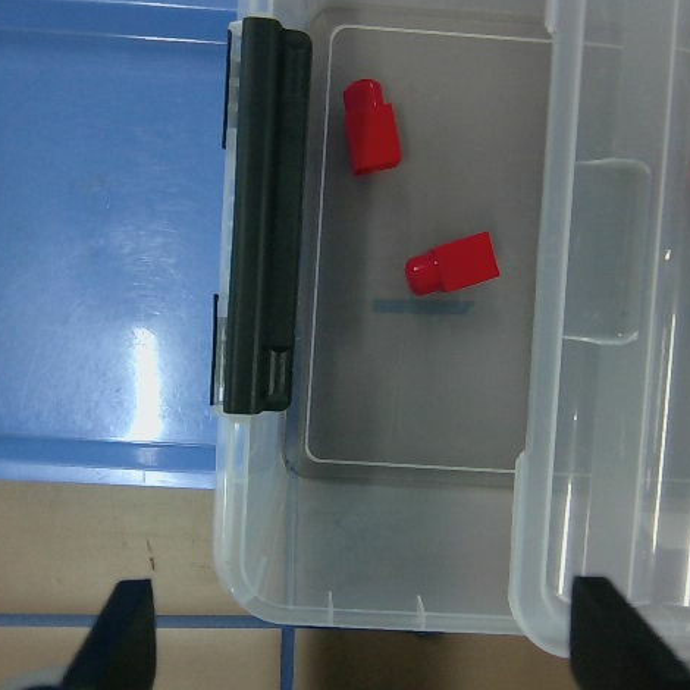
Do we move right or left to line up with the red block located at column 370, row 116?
right
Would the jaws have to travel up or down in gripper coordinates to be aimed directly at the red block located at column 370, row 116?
up
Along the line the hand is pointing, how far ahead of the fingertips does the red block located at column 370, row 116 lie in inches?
11.9 inches
